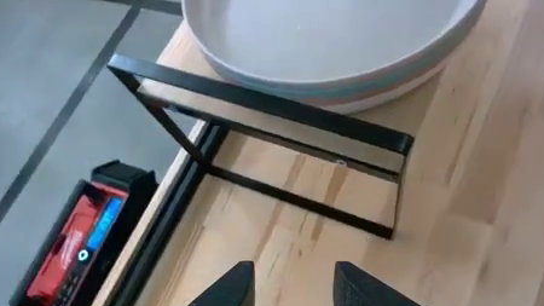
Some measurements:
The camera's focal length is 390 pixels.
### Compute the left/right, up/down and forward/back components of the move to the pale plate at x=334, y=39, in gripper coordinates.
1.4 in to the right, 2.9 in up, 7.1 in forward.

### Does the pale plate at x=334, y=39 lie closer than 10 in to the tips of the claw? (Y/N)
Y.

